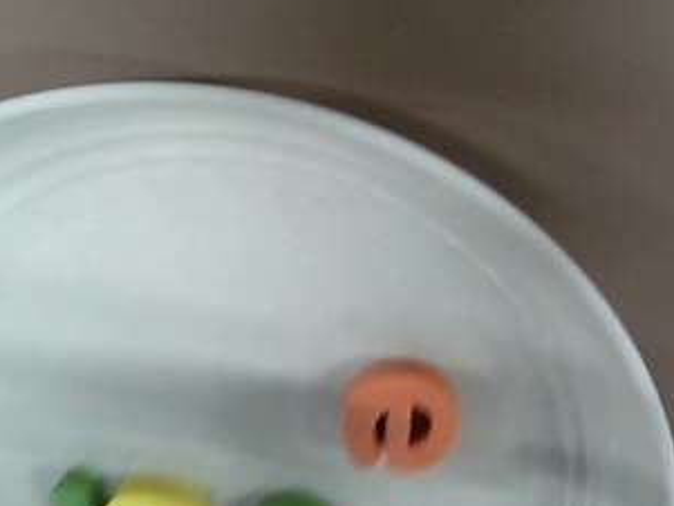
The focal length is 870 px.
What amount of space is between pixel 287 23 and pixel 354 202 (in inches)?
1.44

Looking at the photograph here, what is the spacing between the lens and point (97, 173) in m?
0.178

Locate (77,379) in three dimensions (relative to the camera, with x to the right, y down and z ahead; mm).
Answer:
(-58, 29, 202)

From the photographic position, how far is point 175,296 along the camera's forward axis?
0.190m

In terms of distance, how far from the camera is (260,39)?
0.169 meters

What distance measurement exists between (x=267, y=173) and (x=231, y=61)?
23mm

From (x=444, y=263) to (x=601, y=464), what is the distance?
56 mm

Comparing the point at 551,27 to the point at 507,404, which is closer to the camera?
the point at 551,27

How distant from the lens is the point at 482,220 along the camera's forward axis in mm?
162

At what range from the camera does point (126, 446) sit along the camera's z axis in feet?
0.683

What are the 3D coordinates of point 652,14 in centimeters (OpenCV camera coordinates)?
(5.9, -4.4, 15.6)

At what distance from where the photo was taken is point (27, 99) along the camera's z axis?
15.7cm

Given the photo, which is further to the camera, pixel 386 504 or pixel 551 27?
pixel 386 504

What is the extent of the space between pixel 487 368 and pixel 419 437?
0.022 meters

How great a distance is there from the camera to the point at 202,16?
0.169 metres

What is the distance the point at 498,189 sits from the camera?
174mm

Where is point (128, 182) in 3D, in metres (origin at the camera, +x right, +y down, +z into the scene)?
(-0.041, -0.014, 0.179)

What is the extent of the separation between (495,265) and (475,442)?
4.6cm

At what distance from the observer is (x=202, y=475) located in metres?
0.209

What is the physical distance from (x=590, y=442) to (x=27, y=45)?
5.53 inches

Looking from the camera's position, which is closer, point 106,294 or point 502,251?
point 502,251
